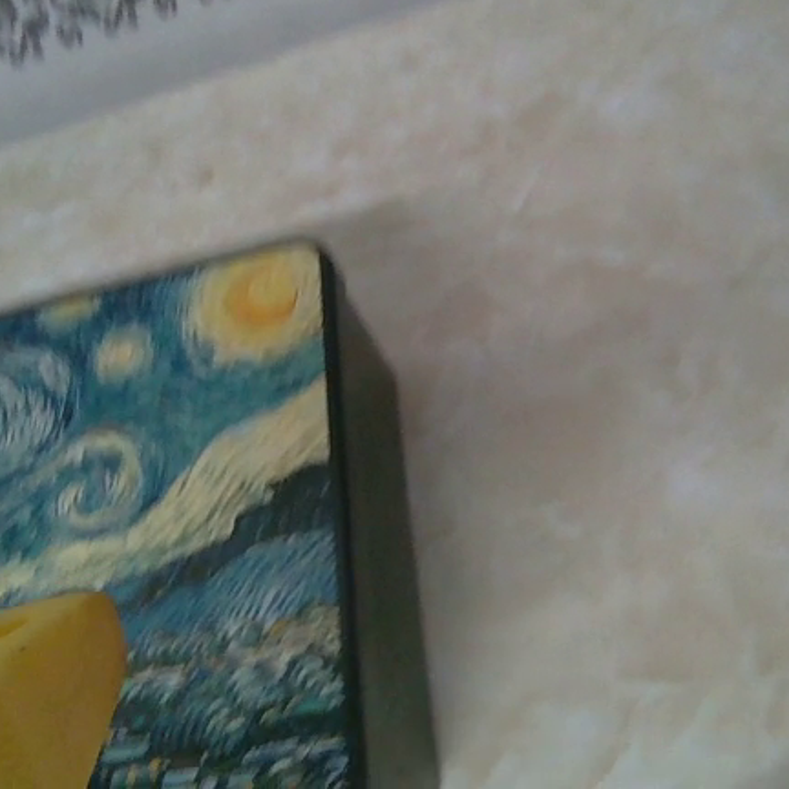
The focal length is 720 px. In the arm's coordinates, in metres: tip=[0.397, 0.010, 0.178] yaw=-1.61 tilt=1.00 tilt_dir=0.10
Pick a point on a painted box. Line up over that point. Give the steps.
Painted box: pixel (106, 461)
Going straight down, the gripper lands at: (581, 718)
Gap right in the picture ≈ -0.129 m
Gap up in the picture ≈ 0.067 m
Picture right, in the arm's axes = (cos(yaw), sin(yaw)) = (cos(-1.61), sin(-1.61)) = (-0.039, -0.999)
Picture up, in the arm's axes = (-sin(yaw), cos(yaw)) = (0.999, -0.039)
Move = gap right * picture right + gap up * picture up = -0.129 * (-0.039, -0.999) + 0.067 * (0.999, -0.039) = (0.072, 0.126) m
New position = tip + move = (0.397, 0.010) + (0.072, 0.126) = (0.469, 0.136) m
Length of the move = sqrt(0.072^2 + 0.126^2) = 0.145 m
Already lined up (within 0.02 m)? 0.145 >= 0.02, so no
